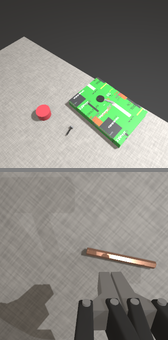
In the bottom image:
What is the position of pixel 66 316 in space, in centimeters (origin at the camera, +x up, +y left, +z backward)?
(-7.6, 2.2, -20.4)

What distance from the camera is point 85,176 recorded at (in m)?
0.186

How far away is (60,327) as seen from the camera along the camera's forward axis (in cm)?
20.6

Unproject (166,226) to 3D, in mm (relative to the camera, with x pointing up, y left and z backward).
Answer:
(33, -93, -190)

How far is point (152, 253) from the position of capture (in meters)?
0.193

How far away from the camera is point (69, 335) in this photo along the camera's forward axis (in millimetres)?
207

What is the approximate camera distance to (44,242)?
195mm

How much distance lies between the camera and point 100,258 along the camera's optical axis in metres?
0.195

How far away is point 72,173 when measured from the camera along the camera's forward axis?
18.6 cm

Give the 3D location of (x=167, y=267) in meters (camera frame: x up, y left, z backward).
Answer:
(-0.013, -0.097, -0.195)

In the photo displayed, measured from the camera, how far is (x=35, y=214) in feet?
0.628

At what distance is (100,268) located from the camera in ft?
0.645
